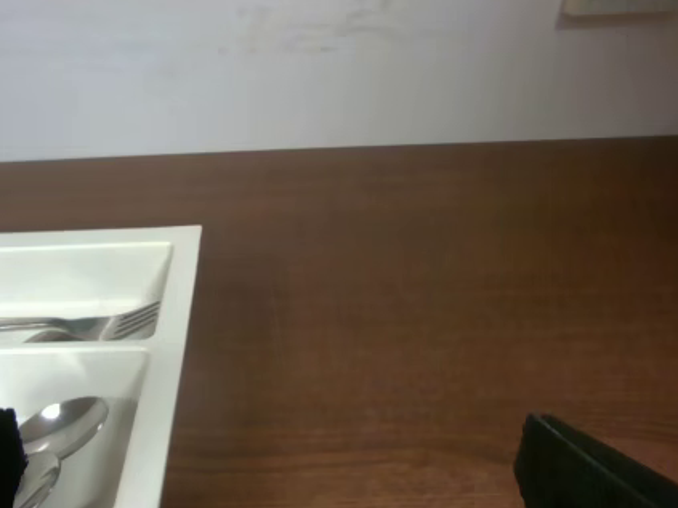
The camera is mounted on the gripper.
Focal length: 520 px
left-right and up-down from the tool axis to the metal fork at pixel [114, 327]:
left: 0.104m and down: 0.128m
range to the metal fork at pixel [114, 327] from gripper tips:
0.282m
